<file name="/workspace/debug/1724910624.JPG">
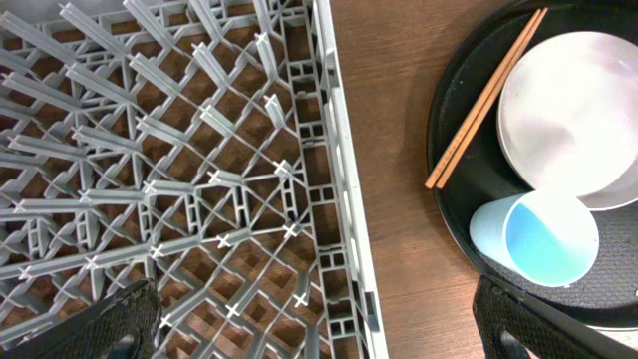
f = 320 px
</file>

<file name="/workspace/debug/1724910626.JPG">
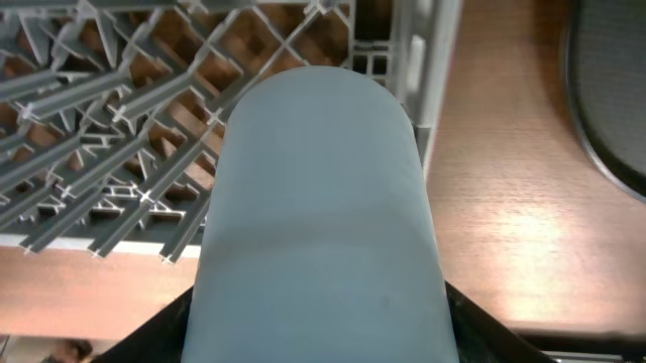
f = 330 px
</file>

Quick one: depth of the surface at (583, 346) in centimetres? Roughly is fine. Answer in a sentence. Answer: I'd estimate 38 cm.
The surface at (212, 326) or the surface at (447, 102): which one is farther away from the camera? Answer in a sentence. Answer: The surface at (447, 102) is further away.
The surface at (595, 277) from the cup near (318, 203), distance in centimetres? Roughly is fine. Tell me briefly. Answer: 39 cm or so.
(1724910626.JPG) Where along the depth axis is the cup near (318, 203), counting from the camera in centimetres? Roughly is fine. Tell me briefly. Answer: Roughly 7 cm.
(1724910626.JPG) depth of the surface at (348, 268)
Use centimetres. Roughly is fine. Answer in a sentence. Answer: It's roughly 7 cm from the lens.
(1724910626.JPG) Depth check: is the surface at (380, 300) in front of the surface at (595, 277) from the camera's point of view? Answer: yes
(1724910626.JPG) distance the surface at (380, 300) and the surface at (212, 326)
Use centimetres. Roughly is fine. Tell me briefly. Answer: About 3 cm, straight-line.
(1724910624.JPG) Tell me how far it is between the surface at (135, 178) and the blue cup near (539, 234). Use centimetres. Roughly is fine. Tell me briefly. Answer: About 40 cm, straight-line.
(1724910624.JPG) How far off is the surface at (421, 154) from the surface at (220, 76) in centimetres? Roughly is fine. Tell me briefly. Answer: About 22 cm, straight-line.
